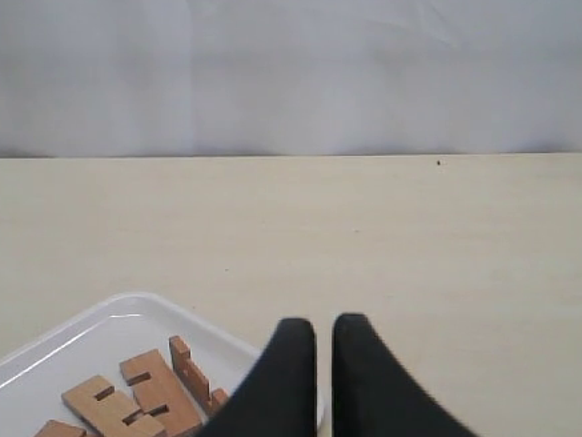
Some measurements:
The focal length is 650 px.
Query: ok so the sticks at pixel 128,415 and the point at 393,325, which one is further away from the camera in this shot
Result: point at 393,325
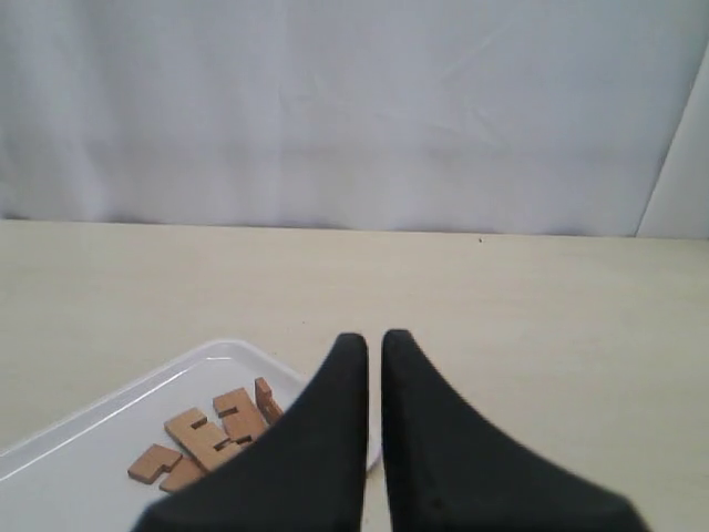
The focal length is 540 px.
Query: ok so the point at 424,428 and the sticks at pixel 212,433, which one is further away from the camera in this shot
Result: sticks at pixel 212,433
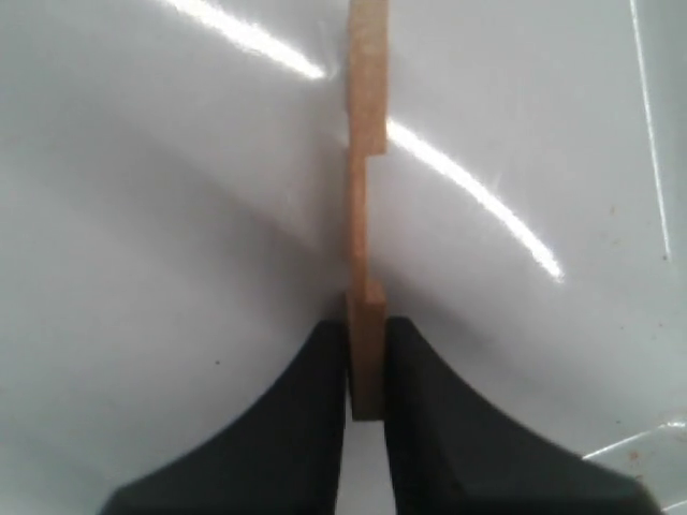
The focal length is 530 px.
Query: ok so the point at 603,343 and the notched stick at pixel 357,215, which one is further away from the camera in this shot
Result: point at 603,343
